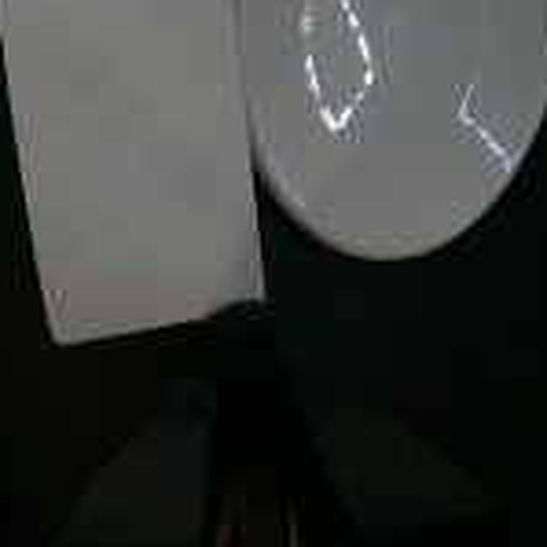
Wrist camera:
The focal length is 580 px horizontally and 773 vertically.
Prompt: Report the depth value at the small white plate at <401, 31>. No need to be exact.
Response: It's about 15 cm away.

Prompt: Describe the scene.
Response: A flat, pale rectangular object with rounded corners lies beside a shiny white rounded dish on a very dark surface. The dish has bright reflections on it and is cut off by the edge of the photo. Dark gripper parts show at the bottom, with the tip touching or overlapping the corner of the flat object.

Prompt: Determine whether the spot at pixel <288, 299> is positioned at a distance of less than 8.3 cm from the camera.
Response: No.

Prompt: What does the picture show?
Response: A dim close-up of a dark gripper near a flat pale rectangular object and a glossy white dish against a black background.

